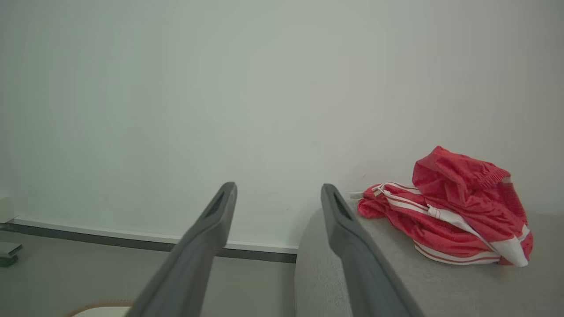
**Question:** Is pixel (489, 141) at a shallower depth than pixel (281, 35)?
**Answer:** No.

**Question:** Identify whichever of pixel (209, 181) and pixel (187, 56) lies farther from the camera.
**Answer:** pixel (209, 181)

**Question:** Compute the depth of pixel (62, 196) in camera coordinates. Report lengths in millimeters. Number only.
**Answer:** 680

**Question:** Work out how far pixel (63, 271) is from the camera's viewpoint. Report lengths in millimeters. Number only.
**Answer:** 628

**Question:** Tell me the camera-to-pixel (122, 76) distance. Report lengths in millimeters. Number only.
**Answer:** 533

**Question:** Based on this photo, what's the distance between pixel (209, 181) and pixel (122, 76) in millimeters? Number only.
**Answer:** 349

